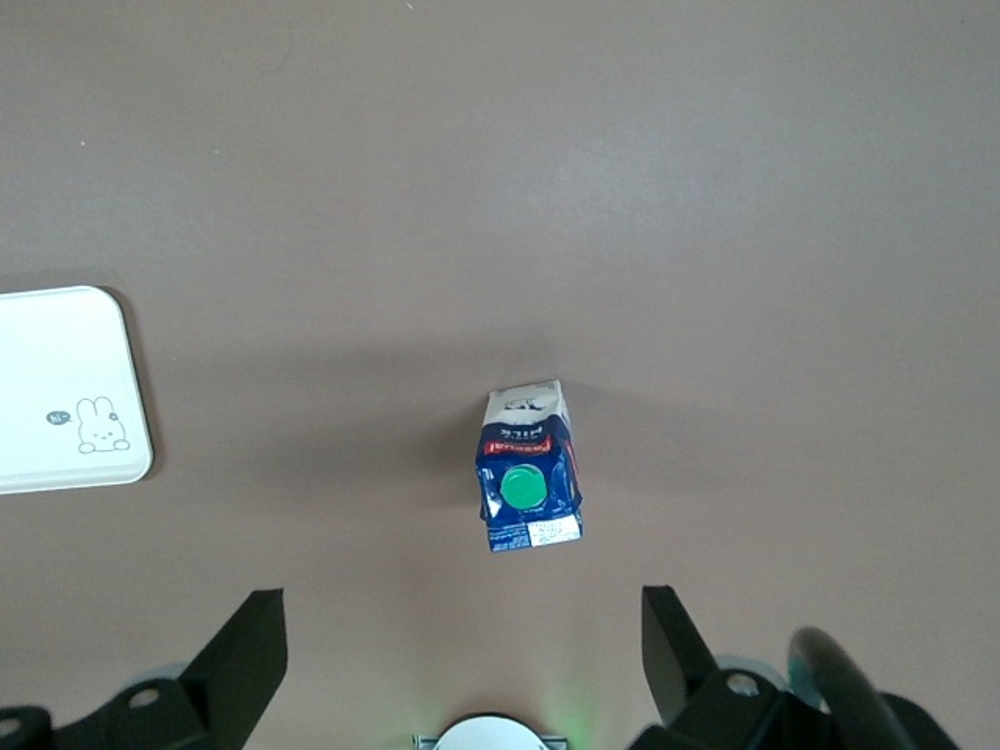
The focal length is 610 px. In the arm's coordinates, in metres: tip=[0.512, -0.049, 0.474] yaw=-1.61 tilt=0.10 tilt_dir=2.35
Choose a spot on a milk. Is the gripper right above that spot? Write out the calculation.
Milk: at (530, 489)
Spot straight below the gripper: (520, 347)
Offset right in the picture: about 0.013 m
Offset up in the picture: about -0.076 m
Picture right, in the arm's axes = (cos(yaw), sin(yaw)) = (cos(-1.61), sin(-1.61)) = (-0.039, -0.999)
Picture up, in the arm's axes = (-sin(yaw), cos(yaw)) = (0.999, -0.039)
Move = offset right * picture right + offset up * picture up = 0.013 * (-0.039, -0.999) + (-0.076) * (0.999, -0.039) = (-0.076, -0.010) m
Goal = tip + move = (0.512, -0.049) + (-0.076, -0.010) = (0.436, -0.059) m
Distance to move = sqrt((-0.076)^2 + (-0.010)^2) = 0.077 m
Lined up (within 0.02 m)? 0.077 >= 0.02, so no
